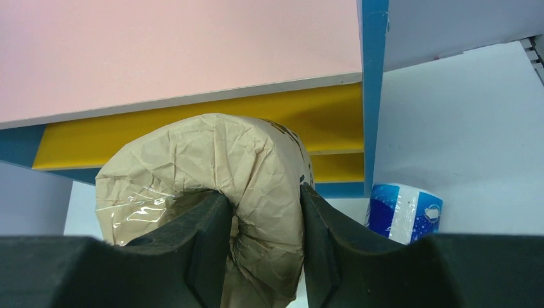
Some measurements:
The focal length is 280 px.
<question>Camera-to-surface at (246, 158) range? Answer in inches. No need to be exact.</question>
<answer>5 in.</answer>
<question>Is the surface at (87, 68) nearer the camera than the surface at (235, 106), or is it the reverse?</question>
<answer>The surface at (87, 68).</answer>
<question>What's the camera depth reading for the surface at (103, 120)? Answer in inches. No need to be exact.</question>
<answer>16 in.</answer>
<question>Tell me if the surface at (348, 55) is nearer to the camera than 16 in. (Y/N)</question>
<answer>Y.</answer>
<question>Depth estimate for the surface at (445, 49), please. Answer in inches. No need to be exact.</question>
<answer>22 in.</answer>
<question>Give the depth of the surface at (272, 231) relative to the camera. Answer in inches. No need to be exact.</question>
<answer>5 in.</answer>
